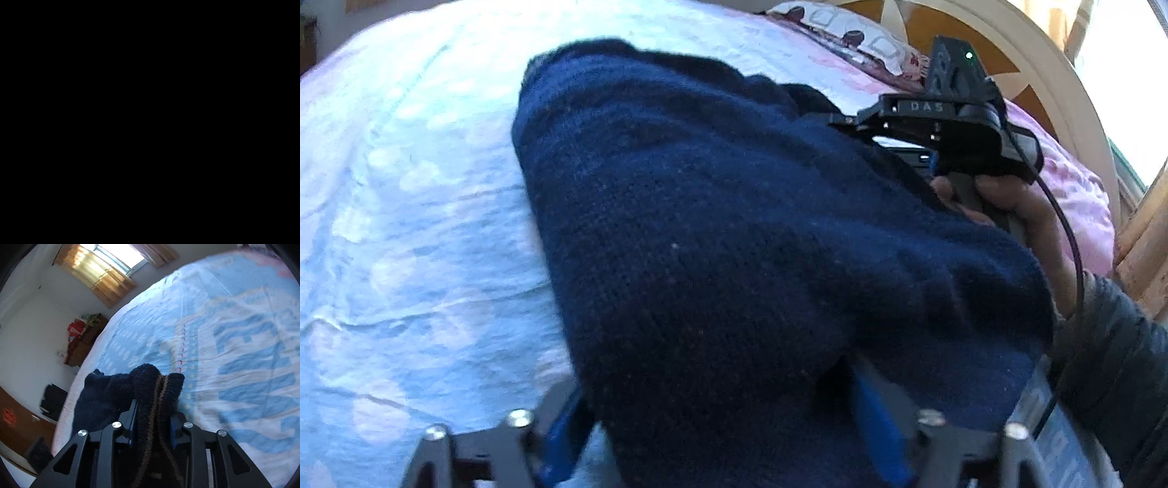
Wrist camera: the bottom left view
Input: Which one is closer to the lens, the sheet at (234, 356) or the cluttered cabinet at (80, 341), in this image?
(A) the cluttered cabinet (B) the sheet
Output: (B) the sheet
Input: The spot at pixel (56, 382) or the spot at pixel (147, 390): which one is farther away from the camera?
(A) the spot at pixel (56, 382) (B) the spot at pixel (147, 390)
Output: (A) the spot at pixel (56, 382)
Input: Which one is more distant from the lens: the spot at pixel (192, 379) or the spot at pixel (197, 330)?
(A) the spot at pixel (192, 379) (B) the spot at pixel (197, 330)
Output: (B) the spot at pixel (197, 330)
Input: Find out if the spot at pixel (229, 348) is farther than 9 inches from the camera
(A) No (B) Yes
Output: (A) No
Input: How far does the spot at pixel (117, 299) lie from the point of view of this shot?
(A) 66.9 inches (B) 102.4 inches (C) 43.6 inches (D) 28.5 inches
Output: (A) 66.9 inches
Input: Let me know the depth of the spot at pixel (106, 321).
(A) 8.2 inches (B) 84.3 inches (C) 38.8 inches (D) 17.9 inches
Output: (B) 84.3 inches
